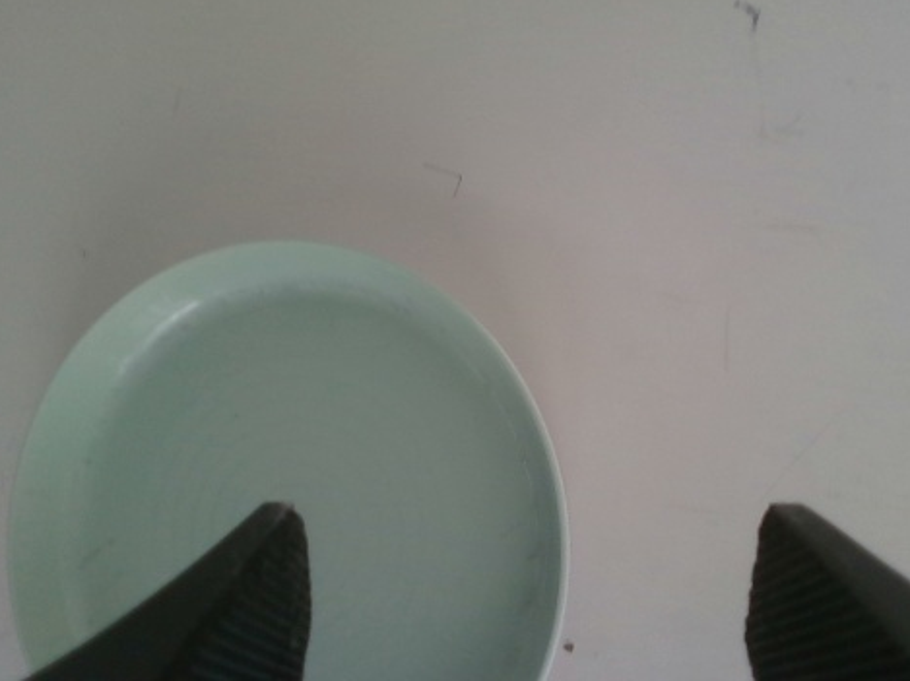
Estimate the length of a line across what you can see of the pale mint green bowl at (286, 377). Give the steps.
Physical span ≈ 16.3 cm
Edges: (26, 448), (555, 473)
Span in pixels = √((555 - 26)² + (473 - 448)²) = 530 px
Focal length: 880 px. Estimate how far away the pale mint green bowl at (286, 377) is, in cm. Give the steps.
Distance = focal length × physical span / span in pixels = 880 × 16.3 / 530 = 27.1 cm
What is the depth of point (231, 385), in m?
0.297
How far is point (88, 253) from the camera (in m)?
0.331
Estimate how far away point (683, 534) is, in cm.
26.7
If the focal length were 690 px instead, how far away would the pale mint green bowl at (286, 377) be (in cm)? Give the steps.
Distance = focal length × physical span / span in pixels = 690 × 16.3 / 530 = 21.2 cm
